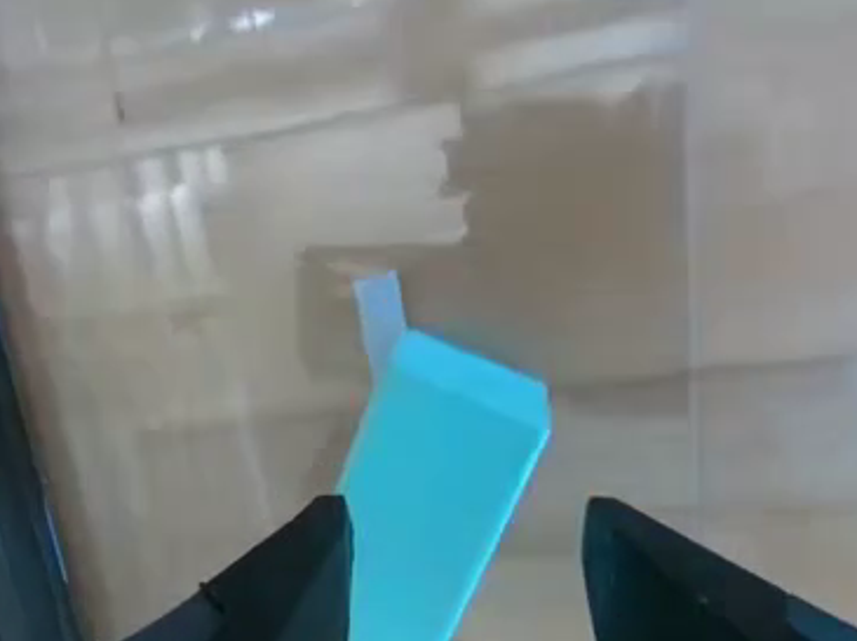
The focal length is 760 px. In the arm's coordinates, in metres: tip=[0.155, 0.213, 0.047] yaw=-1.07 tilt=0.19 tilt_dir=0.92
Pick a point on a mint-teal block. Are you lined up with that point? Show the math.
Mint-teal block: pixel (442, 508)
Going straight down, the gripper lands at: (463, 485)
Gap right in the picture: about -0.005 m
Gap up in the picture: about -0.004 m
Picture right, in the arm's axes = (cos(yaw), sin(yaw)) = (cos(-1.07), sin(-1.07)) = (0.480, -0.877)
Picture up, in the arm's axes = (-sin(yaw), cos(yaw)) = (0.877, 0.480)
Move = gap right * picture right + gap up * picture up = -0.005 * (0.480, -0.877) + (-0.004) * (0.877, 0.480) = (-0.006, 0.002) m
Goal = tip + move = (0.155, 0.213) + (-0.006, 0.002) = (0.149, 0.215) m
Length of the move = sqrt((-0.006)^2 + 0.002^2) = 0.006 m
Lined up (within 0.02 m)? 0.006 < 0.02, so yes
